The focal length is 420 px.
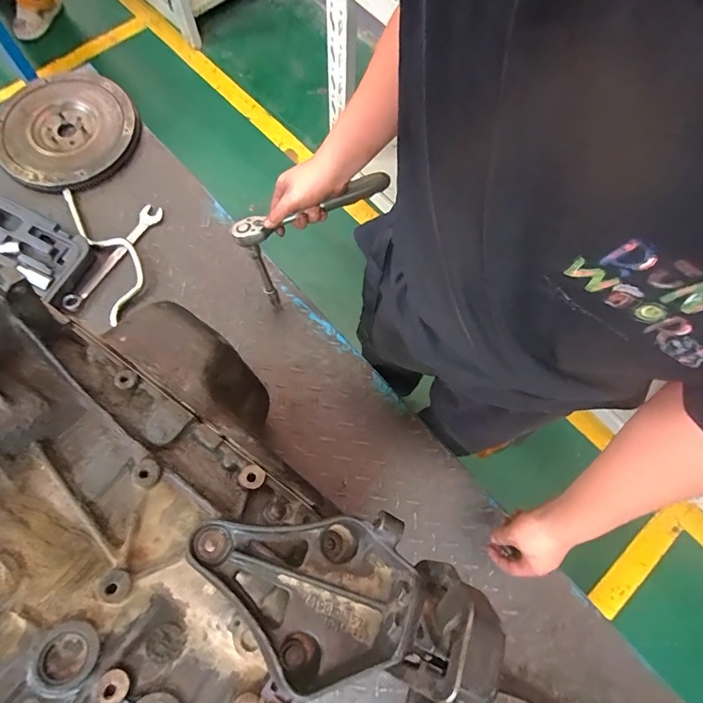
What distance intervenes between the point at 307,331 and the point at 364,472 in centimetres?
25.9

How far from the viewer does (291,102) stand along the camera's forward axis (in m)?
1.88

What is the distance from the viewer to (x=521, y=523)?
52.1cm

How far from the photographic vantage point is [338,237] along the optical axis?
150.1cm

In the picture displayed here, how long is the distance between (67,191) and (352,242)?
914mm

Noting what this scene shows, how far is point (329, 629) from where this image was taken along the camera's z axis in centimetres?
34.0

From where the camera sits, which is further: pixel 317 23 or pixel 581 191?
pixel 317 23

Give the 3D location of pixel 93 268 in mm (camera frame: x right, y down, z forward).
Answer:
(-461, -149, 753)

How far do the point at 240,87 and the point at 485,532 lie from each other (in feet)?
6.39

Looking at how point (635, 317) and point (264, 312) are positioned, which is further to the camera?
point (264, 312)

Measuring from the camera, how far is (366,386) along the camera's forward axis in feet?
2.36

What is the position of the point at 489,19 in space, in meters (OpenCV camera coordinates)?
(0.070, -0.168, 0.213)

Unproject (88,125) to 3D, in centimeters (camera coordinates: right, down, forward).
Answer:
(-51.8, -44.5, 82.7)

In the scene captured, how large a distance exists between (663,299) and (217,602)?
0.42 metres

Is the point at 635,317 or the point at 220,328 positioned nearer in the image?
the point at 635,317

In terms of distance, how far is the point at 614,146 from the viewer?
0.20 meters

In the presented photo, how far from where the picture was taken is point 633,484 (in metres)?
0.41

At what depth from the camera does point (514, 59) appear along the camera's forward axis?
210 mm

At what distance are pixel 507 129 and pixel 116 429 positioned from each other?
1.364ft

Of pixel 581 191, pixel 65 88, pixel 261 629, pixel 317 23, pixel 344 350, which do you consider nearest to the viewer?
pixel 581 191

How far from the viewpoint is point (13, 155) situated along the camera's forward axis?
2.649ft

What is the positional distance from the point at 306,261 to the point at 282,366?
80.2 cm

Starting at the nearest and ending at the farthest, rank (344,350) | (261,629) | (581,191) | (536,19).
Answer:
1. (536,19)
2. (581,191)
3. (261,629)
4. (344,350)
